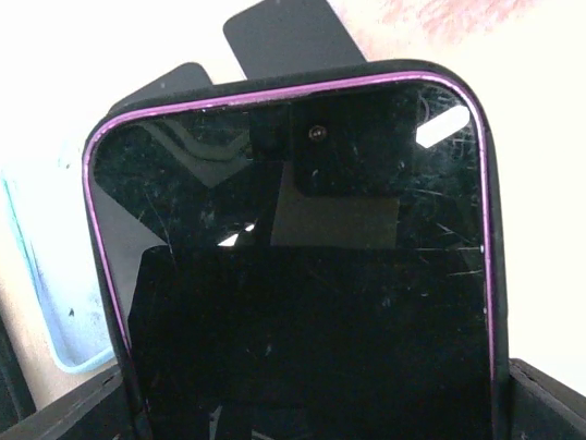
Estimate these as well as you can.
Prompt: What is the depth value of the spot at pixel [144, 417]?
Response: The camera's distance to the spot at pixel [144, 417] comes out to 85 mm.

Prompt: Estimate the distance from the camera to the spot at pixel [76, 438].
Response: The spot at pixel [76, 438] is at a depth of 70 mm.

Prompt: Which has the larger depth value, the spot at pixel [153, 170] or the spot at pixel [14, 11]?
Response: Between the spot at pixel [153, 170] and the spot at pixel [14, 11], the one lying at greater depth is the spot at pixel [14, 11].

Prompt: Which of these two is further from the camera: the spot at pixel [175, 17], the spot at pixel [278, 273]?
Response: Given the spot at pixel [175, 17] and the spot at pixel [278, 273], the farther one from the lens is the spot at pixel [175, 17].

Prompt: Please tell me the depth of the spot at pixel [171, 253] as seen from the camera.
Response: Seen from the camera, the spot at pixel [171, 253] lies at a depth of 79 mm.

Prompt: The spot at pixel [14, 11] is how far from the spot at pixel [144, 417]?
Response: The spot at pixel [144, 417] and the spot at pixel [14, 11] sit about 375 mm from each other.

Prompt: Taking depth into account, what's the distance between the spot at pixel [278, 273] and the spot at pixel [175, 17]?
Response: The spot at pixel [278, 273] and the spot at pixel [175, 17] sit about 289 mm from each other.

